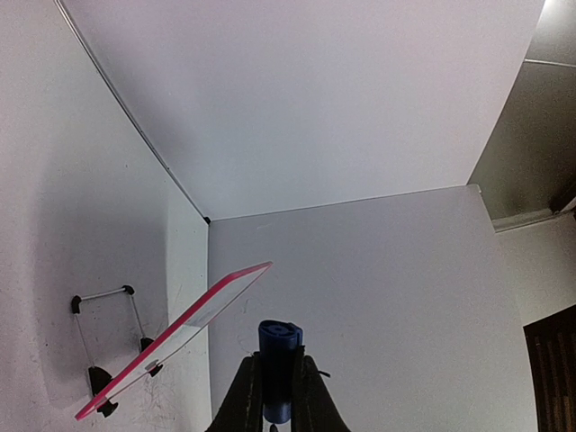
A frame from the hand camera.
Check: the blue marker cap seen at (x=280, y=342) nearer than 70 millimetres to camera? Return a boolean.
false
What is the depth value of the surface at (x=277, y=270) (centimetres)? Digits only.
92.3
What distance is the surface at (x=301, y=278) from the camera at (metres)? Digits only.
0.901
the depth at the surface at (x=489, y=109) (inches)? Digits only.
25.7
